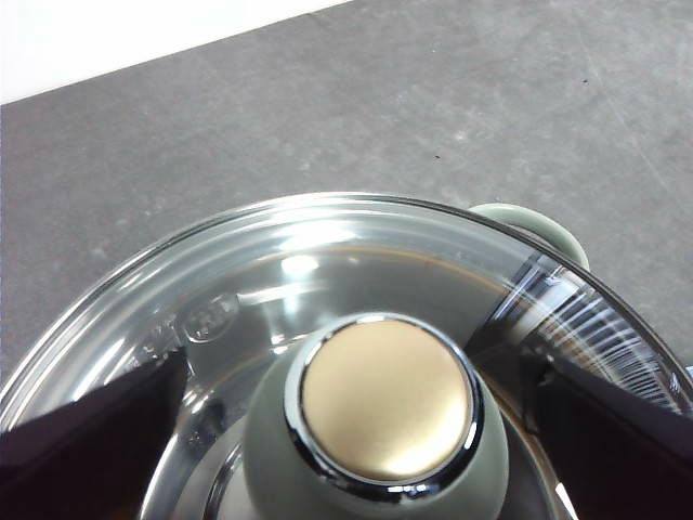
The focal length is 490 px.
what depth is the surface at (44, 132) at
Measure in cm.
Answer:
45 cm
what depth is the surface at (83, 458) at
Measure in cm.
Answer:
9 cm
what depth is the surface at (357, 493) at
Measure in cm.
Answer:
10 cm
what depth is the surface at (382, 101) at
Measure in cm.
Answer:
50 cm
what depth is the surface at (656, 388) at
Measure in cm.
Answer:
18 cm
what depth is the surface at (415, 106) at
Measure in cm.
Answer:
50 cm
